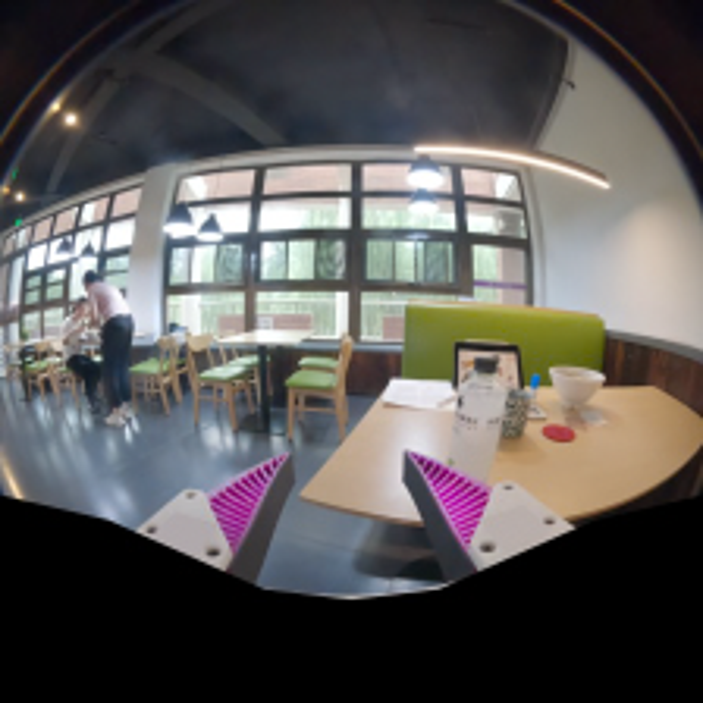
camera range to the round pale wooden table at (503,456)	0.42 m
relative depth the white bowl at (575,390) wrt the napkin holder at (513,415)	0.09 m
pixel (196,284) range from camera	3.06 m
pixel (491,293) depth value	3.22 m
